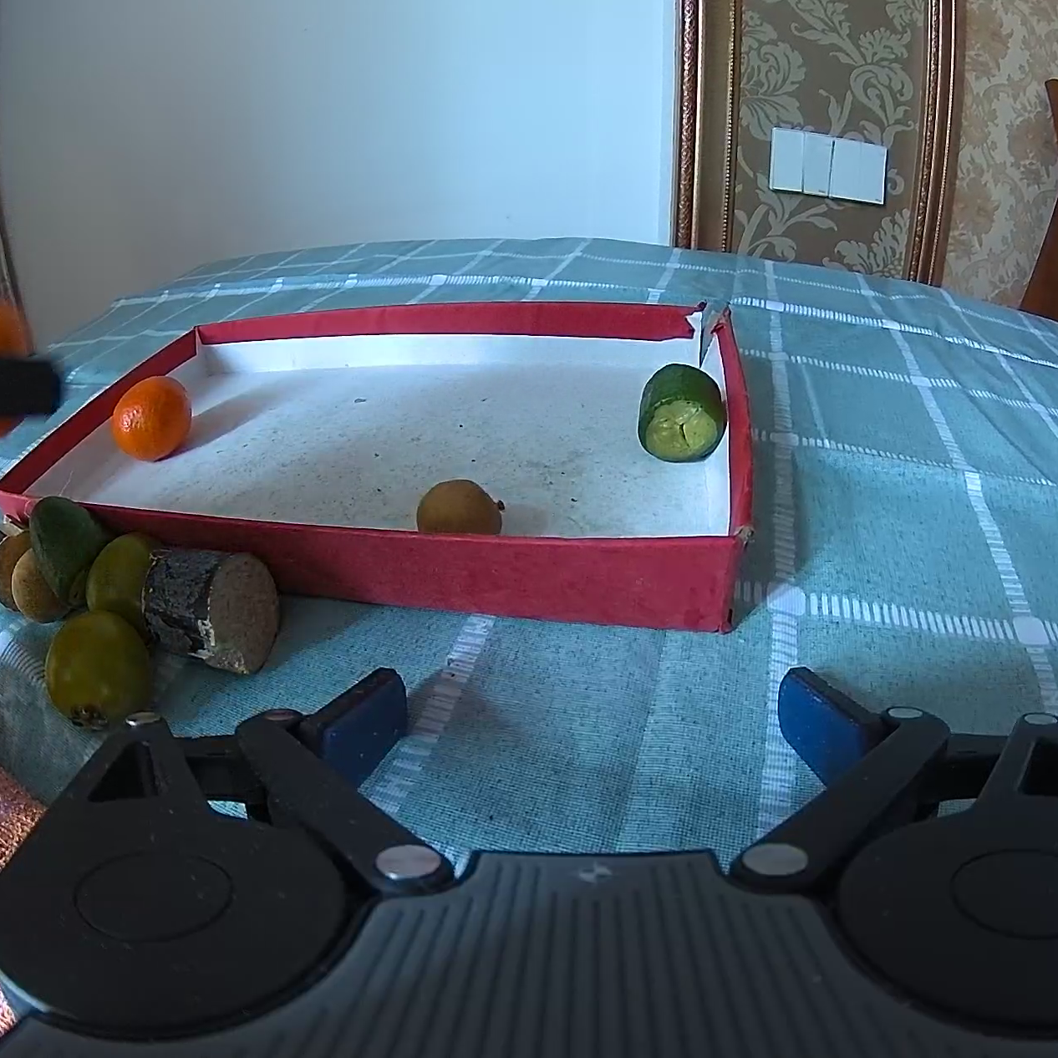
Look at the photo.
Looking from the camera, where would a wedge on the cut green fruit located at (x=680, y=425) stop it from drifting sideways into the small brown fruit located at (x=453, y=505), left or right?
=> left
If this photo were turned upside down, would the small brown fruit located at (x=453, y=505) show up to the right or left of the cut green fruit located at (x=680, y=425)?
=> right
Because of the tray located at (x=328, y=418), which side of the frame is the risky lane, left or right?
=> left
